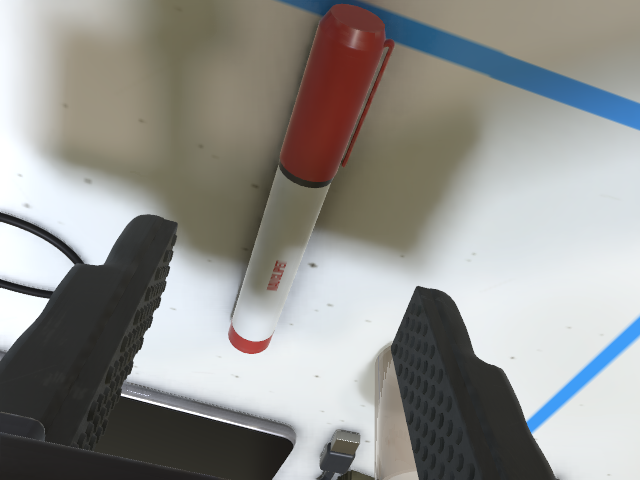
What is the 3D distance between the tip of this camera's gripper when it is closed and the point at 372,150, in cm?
6.0

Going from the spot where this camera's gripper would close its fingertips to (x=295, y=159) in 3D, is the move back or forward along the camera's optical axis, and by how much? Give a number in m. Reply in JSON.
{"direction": "forward", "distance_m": 0.023}

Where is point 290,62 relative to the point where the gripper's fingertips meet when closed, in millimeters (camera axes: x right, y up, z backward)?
(-1, 62, -21)

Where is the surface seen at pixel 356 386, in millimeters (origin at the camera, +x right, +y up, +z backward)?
(16, -66, -275)

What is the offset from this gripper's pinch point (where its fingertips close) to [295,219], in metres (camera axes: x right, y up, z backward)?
(0.000, 0.018, -0.037)

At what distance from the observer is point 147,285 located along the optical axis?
116 mm

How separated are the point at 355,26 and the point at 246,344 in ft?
0.43

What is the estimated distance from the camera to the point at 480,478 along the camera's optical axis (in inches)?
3.77

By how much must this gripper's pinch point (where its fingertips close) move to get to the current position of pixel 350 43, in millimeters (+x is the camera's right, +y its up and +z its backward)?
(15, 60, 3)

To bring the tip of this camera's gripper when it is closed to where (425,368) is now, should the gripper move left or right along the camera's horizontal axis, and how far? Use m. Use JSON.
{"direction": "right", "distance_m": 0.030}

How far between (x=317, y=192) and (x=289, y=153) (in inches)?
0.60

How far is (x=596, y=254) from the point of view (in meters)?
0.21

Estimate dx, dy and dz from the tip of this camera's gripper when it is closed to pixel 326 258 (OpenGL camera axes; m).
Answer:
(0.010, 0.005, -0.071)

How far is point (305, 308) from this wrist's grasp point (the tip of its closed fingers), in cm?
9.1

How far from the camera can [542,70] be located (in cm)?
16.9

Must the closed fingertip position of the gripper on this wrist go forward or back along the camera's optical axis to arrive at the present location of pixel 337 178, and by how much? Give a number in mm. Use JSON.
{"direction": "forward", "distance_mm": 47}

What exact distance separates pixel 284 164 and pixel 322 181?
1.2 centimetres

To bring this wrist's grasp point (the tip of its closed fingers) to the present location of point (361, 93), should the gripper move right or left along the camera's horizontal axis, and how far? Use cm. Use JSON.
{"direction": "right", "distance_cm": 1.8}

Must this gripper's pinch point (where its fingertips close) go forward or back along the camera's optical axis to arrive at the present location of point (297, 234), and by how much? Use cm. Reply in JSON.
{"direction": "forward", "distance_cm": 4.2}

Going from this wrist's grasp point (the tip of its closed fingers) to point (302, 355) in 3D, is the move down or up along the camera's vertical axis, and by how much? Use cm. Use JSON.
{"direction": "down", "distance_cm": 3.8}
